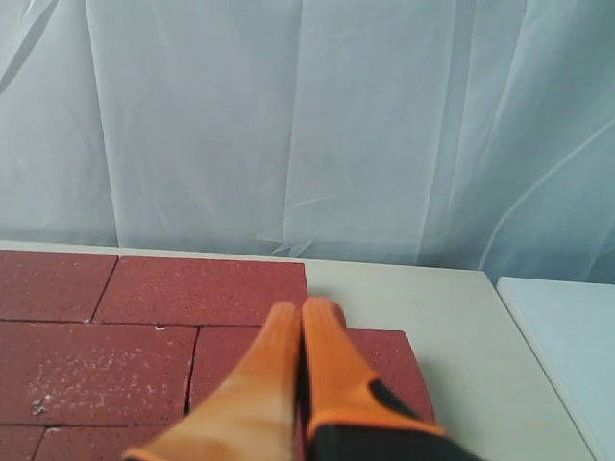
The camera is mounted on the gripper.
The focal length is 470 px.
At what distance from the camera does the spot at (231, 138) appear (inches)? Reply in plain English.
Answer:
Relative to the camera, the spot at (231, 138) sits at a depth of 25.5 in.
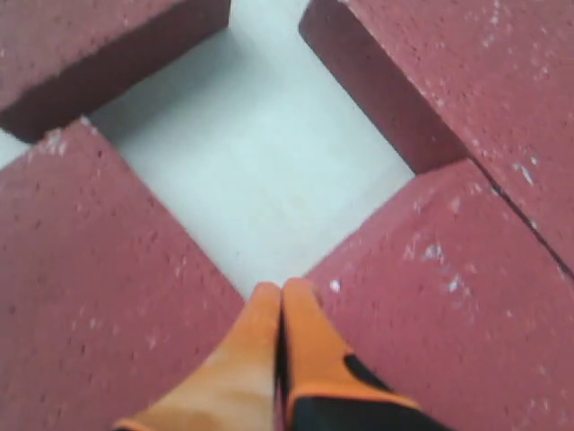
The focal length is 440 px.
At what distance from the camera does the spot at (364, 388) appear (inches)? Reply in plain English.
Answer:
Relative to the camera, the spot at (364, 388) sits at a depth of 2.8 in.
